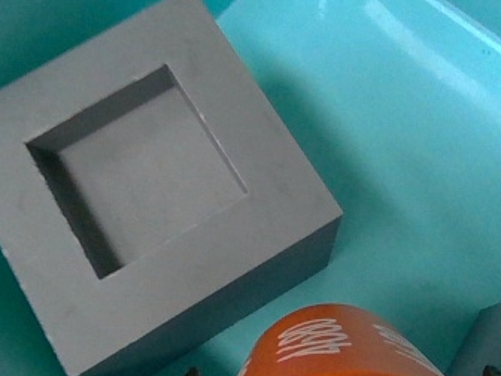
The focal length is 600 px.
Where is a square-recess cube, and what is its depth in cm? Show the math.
Position in the image: (154, 205)
Edge pixels: (12, 265), (278, 117)
Apparent size = √((278 − 12)² + (265 − 117)²) = 304 px
Physical size ≈ 8.9 cm
Distance = focal length × physical size ÷ apparent size = 600 × 8.9 ÷ 304 = 17.6 cm
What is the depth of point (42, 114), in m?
0.18
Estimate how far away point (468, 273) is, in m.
0.25
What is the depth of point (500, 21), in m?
0.26
